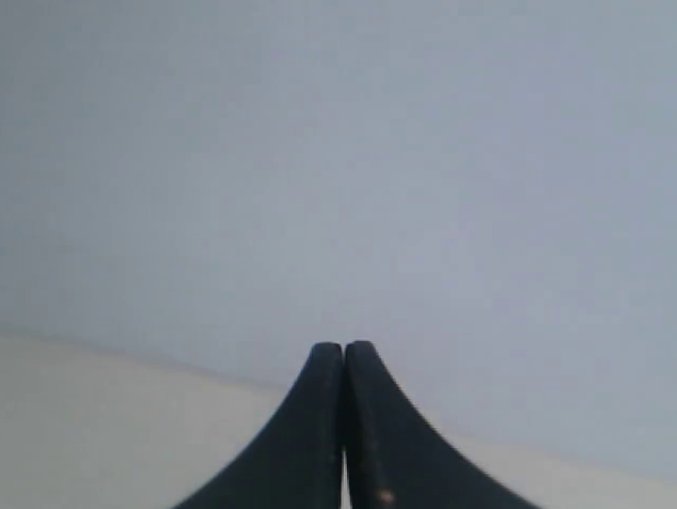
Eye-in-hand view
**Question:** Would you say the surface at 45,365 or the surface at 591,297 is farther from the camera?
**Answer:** surface at 45,365

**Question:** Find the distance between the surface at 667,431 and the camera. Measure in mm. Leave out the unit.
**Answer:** 574

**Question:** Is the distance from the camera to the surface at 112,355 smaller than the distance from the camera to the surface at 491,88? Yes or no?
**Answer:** No.

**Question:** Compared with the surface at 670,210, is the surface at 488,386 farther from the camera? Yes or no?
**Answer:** Yes.

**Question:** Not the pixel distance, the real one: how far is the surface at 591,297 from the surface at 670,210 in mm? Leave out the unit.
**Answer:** 109

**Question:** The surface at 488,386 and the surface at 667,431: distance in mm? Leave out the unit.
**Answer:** 189

